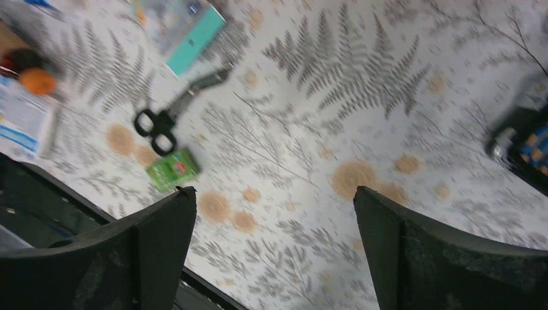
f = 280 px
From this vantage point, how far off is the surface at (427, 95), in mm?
About 261 millimetres.

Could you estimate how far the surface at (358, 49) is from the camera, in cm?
About 26.3 centimetres.

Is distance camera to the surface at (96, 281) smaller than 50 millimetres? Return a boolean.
False

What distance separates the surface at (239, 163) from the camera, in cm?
About 32.4 centimetres.

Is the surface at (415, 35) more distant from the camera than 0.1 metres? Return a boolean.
True

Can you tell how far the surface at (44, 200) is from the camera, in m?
About 0.410 metres.

